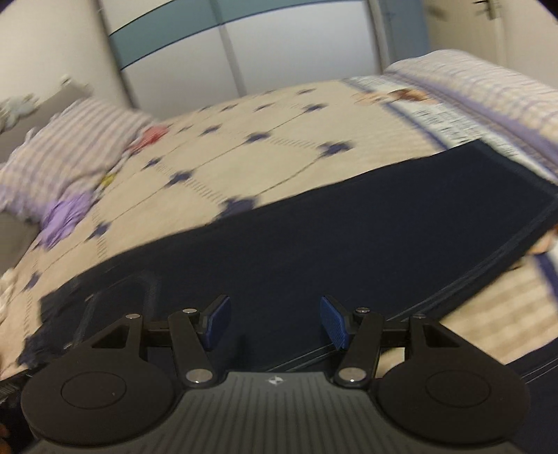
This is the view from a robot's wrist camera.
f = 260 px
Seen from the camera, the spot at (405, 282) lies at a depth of 19 centimeters.
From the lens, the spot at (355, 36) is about 111 centimeters away.
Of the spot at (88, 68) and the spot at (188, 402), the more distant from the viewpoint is the spot at (88, 68).
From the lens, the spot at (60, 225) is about 47 centimeters away.
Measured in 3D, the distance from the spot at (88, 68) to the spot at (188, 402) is 181 centimeters.
